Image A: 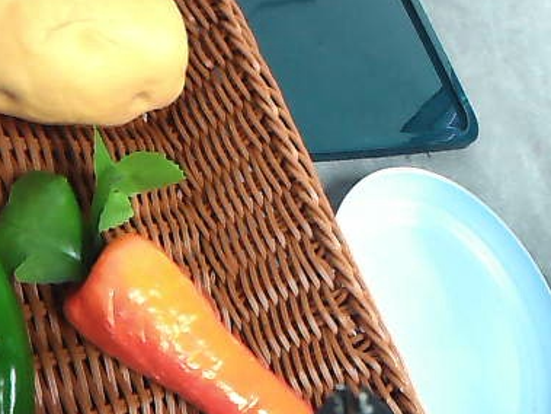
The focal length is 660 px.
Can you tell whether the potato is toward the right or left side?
Left

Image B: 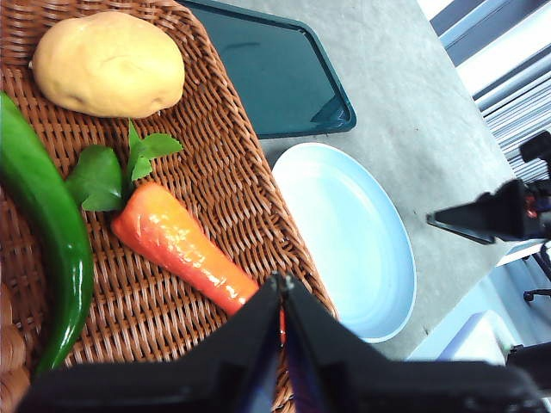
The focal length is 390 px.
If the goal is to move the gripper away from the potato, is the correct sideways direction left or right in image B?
Right

